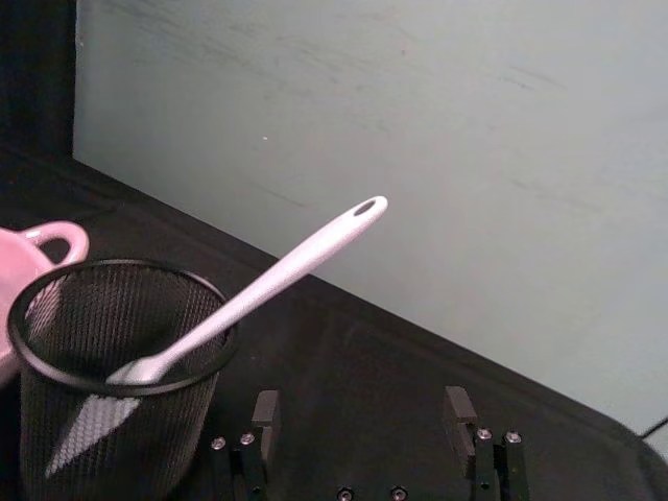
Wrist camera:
**From where this photo was taken, how far away is pixel 293,96? Measure in centimetres.**
70.2

**Of pixel 335,43 and pixel 87,247, which one is farther from the camera?**
pixel 335,43

**i need the depth for pixel 458,94
Measure in centimetres.**
63.0

**If I'm looking through this camera, how far away is pixel 55,276? Measure in centimetres.**
18.0

**the depth at pixel 624,25? Measure in centimetres.**
54.5

